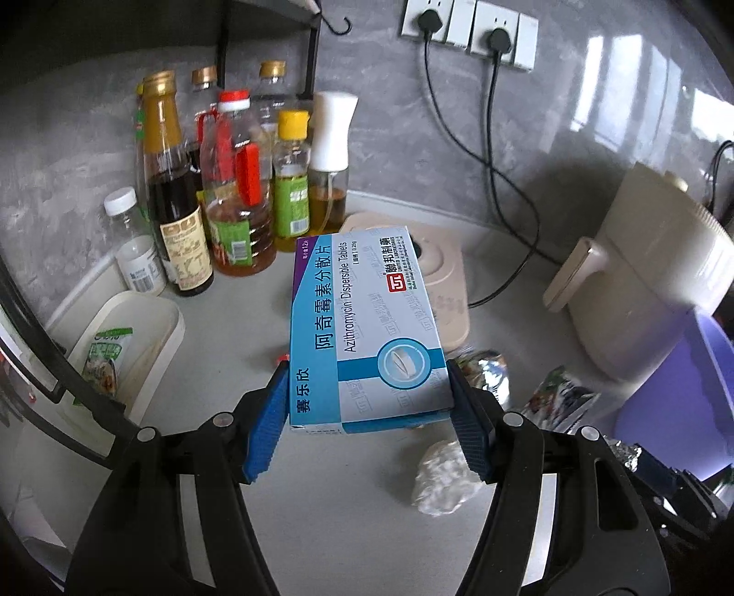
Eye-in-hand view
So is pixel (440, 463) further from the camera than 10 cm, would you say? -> Yes
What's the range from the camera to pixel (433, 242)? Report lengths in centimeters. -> Approximately 38.0 cm
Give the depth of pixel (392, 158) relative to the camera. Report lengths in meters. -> Approximately 0.373 m
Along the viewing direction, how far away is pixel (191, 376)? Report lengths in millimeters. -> Approximately 218 mm
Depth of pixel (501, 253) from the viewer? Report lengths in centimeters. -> Approximately 41.3 cm
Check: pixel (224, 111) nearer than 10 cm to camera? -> No
